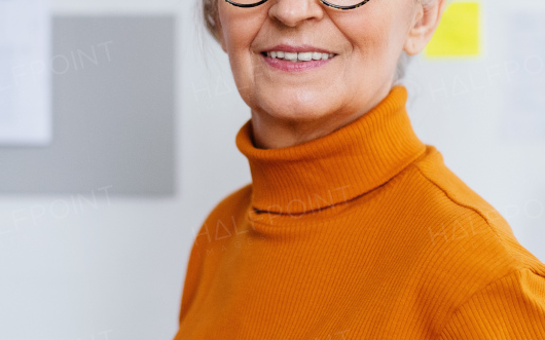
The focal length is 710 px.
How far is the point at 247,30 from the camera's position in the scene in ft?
2.43

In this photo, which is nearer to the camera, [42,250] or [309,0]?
[309,0]

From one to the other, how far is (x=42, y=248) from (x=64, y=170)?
0.14 meters

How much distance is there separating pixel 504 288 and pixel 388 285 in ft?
0.32

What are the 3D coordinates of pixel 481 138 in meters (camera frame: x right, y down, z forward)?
(0.35, -0.05, 1.27)

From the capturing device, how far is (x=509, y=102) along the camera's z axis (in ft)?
4.17

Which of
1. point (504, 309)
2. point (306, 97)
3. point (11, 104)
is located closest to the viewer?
point (504, 309)

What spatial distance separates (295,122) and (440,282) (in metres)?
0.25

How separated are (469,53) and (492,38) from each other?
5 cm

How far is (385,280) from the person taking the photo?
2.18ft

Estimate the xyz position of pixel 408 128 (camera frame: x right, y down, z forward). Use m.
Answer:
(0.14, -0.04, 0.76)

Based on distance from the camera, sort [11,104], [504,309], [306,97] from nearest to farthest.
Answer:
[504,309]
[306,97]
[11,104]

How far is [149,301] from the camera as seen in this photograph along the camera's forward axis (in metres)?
1.25

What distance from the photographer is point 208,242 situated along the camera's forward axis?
0.97m

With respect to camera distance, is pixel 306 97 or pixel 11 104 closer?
pixel 306 97

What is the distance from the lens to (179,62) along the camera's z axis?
48.5 inches

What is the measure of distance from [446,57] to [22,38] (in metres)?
0.73

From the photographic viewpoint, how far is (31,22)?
1204 millimetres

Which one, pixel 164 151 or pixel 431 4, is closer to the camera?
pixel 431 4

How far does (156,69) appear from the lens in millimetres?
1228

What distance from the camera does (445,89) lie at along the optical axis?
4.15 feet

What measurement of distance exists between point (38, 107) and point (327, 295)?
722 millimetres

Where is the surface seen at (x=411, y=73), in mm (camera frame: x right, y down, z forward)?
(233, -165, 1254)
